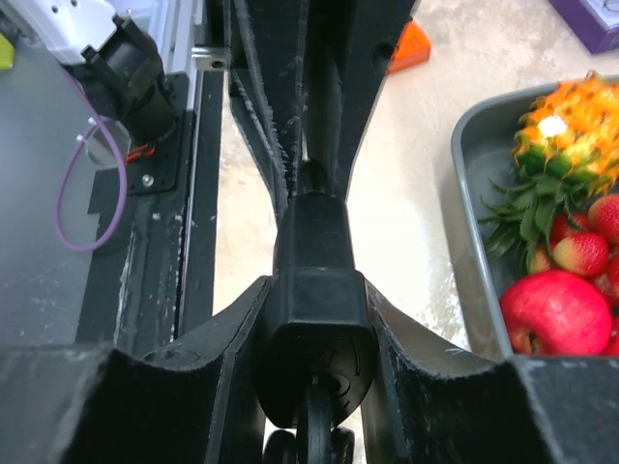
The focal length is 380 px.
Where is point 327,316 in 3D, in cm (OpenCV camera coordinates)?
(0.2, 1.7, 8.3)

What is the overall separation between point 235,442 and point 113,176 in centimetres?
49.4

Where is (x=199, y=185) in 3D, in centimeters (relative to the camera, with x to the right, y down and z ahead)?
(-14.6, -6.6, 47.2)

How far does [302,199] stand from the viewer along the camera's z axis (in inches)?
4.52

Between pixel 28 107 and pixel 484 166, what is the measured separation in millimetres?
658

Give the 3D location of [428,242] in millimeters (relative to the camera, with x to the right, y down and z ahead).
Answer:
(116, 4, 393)

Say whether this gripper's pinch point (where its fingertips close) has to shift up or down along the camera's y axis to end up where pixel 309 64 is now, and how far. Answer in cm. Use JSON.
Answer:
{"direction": "up", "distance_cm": 8.3}

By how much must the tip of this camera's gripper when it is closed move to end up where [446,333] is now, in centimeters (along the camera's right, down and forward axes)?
(12.2, 7.1, 20.5)

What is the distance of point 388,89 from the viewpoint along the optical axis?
0.48 m

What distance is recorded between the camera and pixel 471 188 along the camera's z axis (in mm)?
402

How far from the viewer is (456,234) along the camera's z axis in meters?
0.39

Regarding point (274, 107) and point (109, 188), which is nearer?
point (274, 107)

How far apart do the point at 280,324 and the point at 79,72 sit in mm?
426

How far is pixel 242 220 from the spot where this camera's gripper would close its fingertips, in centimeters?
30.4

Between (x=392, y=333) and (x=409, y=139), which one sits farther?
(x=409, y=139)

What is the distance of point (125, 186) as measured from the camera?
43.0 centimetres

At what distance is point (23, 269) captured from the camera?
0.45 meters

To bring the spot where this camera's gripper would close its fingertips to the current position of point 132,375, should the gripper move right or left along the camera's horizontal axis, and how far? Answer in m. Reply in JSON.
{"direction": "left", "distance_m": 0.019}

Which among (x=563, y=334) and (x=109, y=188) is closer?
(x=563, y=334)

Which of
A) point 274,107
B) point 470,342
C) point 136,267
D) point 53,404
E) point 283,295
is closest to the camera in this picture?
point 53,404

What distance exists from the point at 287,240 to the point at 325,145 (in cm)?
5.3

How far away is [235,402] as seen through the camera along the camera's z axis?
0.08 m

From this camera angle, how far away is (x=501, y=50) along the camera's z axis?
482 millimetres

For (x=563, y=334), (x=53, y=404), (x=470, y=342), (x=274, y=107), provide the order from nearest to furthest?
(x=53, y=404) < (x=274, y=107) < (x=563, y=334) < (x=470, y=342)

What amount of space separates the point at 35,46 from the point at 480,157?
0.73 metres

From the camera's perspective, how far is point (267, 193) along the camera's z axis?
449mm

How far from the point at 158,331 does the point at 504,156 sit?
0.42 meters
